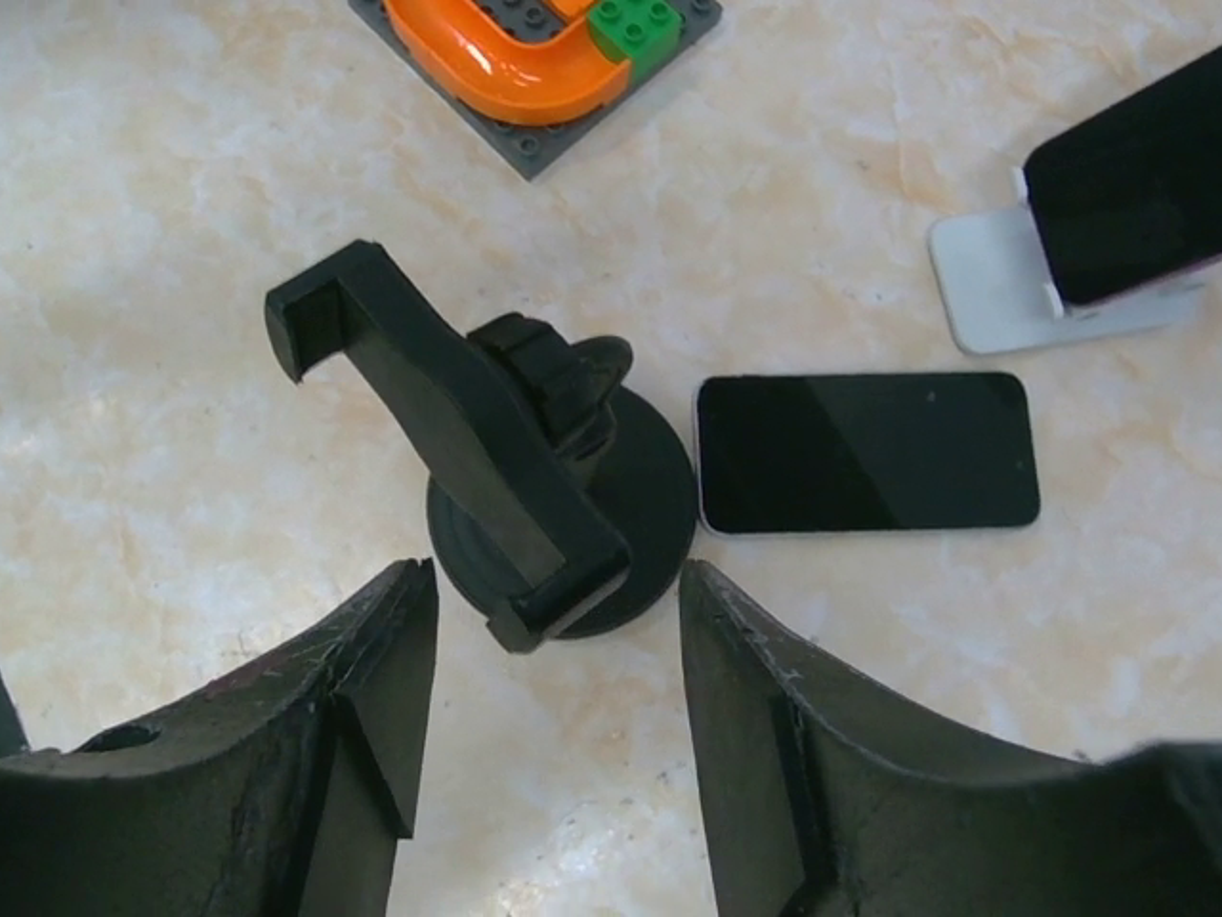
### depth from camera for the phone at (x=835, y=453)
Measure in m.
Estimated at 0.356m.

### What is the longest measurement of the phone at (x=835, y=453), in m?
close to 0.146m

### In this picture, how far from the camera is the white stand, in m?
Close to 0.371m.

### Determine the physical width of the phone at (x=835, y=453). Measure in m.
I'd estimate 0.068m.

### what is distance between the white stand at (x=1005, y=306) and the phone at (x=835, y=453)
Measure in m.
Straight line: 0.107m.

